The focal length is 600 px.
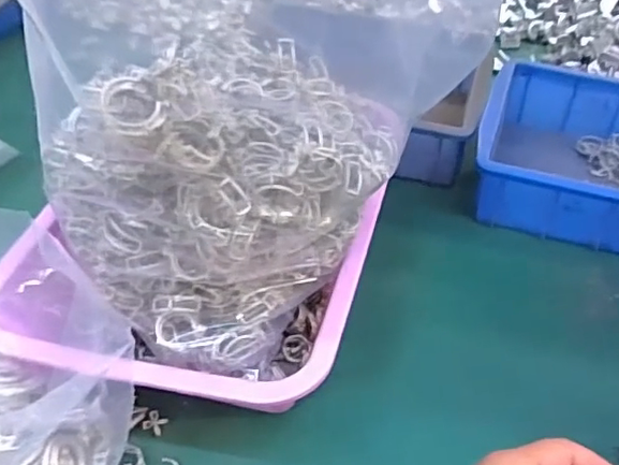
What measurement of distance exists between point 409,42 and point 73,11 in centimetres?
40.1

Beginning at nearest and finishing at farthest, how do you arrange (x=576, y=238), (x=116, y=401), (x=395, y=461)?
(x=116, y=401)
(x=395, y=461)
(x=576, y=238)

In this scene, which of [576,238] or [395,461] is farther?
[576,238]

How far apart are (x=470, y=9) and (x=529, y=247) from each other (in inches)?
14.88

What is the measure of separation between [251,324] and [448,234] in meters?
0.226

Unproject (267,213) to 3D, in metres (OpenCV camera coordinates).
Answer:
(-0.020, -0.009, 0.326)

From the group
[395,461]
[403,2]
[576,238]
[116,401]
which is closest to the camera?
[116,401]

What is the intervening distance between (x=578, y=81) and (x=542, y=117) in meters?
0.051

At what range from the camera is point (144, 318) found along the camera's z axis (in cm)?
39.7

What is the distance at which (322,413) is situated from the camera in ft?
1.332

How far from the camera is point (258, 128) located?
31.9 centimetres

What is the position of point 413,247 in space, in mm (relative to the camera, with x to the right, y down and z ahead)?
(92, 14, 512)

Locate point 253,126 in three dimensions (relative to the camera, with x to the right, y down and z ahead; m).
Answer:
(-0.027, -0.053, 0.322)

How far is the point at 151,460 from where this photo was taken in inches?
15.37

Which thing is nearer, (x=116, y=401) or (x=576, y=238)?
(x=116, y=401)

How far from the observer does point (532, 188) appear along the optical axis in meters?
0.475

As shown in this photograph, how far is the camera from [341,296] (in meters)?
0.377

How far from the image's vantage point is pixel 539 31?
2.380 ft

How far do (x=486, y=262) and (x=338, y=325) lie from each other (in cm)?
20.0

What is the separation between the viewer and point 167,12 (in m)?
0.772

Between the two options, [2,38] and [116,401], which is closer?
[116,401]

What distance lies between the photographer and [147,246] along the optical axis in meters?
0.345

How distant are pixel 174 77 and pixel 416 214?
31.0 cm
